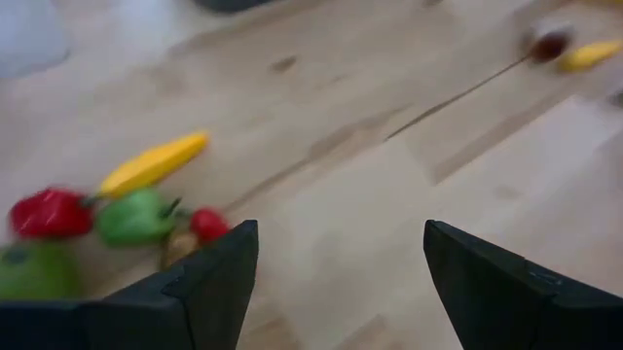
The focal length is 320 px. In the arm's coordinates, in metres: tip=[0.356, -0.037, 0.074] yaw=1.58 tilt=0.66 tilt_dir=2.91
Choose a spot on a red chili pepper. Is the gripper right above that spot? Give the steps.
Red chili pepper: at (51, 215)
Spot straight below the gripper: (306, 248)
Gap right in the image ≈ -0.130 m
Gap up in the image ≈ 0.013 m
Image right, in the arm's axes = (cos(yaw), sin(yaw)) = (cos(1.58), sin(1.58)) = (-0.009, 1.000)
Image up, in the arm's axes = (-sin(yaw), cos(yaw)) = (-1.000, -0.009)
Move = gap right × image right + gap up × image up = -0.130 × (-0.009, 1.000) + 0.013 × (-1.000, -0.009) = (-0.012, -0.130) m
Goal = tip + move = (0.356, -0.037) + (-0.012, -0.130) = (0.344, -0.167) m
Distance to move = √((-0.012)² + (-0.130)²) = 0.131 m
Lined up (within 0.02 m)? 0.131 ≥ 0.02, so no
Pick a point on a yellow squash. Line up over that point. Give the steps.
Yellow squash: at (161, 159)
Spot straight below the gripper: (306, 248)
Gap right in the image ≈ -0.085 m
Gap up in the image ≈ 0.047 m
Image right, in the arm's axes = (cos(yaw), sin(yaw)) = (cos(1.58), sin(1.58)) = (-0.009, 1.000)
Image up, in the arm's axes = (-sin(yaw), cos(yaw)) = (-1.000, -0.009)
Move = gap right × image right + gap up × image up = -0.085 × (-0.009, 1.000) + 0.047 × (-1.000, -0.009) = (-0.046, -0.085) m
Goal = tip + move = (0.356, -0.037) + (-0.046, -0.085) = (0.310, -0.122) m
Distance to move = √((-0.046)² + (-0.085)²) = 0.097 m
Already lined up (within 0.02 m)? 0.097 ≥ 0.02, so no
